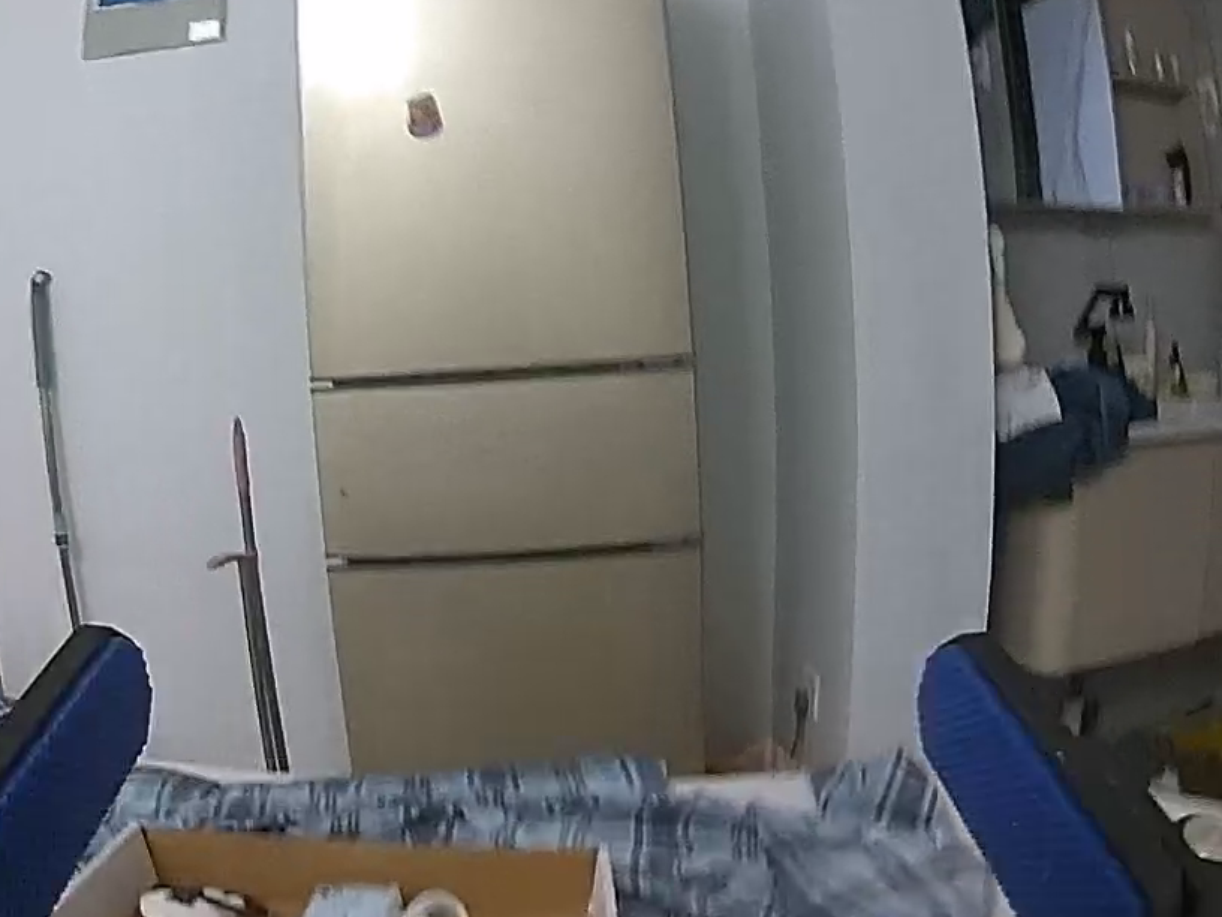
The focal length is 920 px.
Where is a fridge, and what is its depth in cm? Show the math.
Position in the image: (493, 156)
Endpoints: (309, 310), (686, 290)
Size in pixels = √((686 - 309)² + (310 - 290)²) = 378 px
Physical size ≈ 51.5 cm
Distance from the camera = focal length × physical size / size in pixels = 920 × 51.5 / 378 = 125.3 cm
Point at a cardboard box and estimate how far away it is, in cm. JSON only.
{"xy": [533, 901], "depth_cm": 39.3}
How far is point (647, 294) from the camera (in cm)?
123.6
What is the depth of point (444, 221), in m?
1.23
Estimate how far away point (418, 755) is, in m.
1.26
